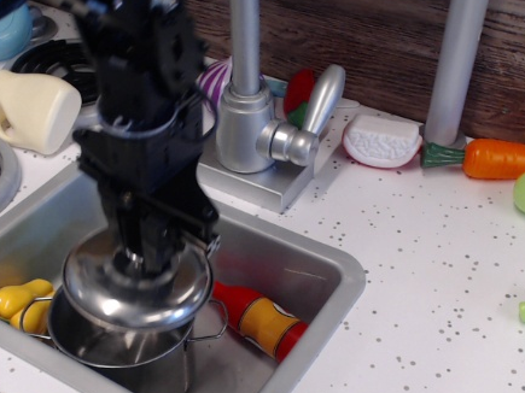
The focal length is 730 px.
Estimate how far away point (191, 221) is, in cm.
40.1
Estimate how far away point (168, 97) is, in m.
0.347
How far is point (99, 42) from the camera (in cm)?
34.3
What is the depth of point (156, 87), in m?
0.339
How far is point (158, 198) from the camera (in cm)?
38.6
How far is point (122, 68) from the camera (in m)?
0.329
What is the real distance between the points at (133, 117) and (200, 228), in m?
0.075
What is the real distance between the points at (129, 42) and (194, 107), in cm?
5.3
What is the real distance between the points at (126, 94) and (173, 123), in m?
0.028
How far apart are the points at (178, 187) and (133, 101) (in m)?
0.062
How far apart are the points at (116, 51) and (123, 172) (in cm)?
7.4
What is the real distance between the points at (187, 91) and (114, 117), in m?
0.038
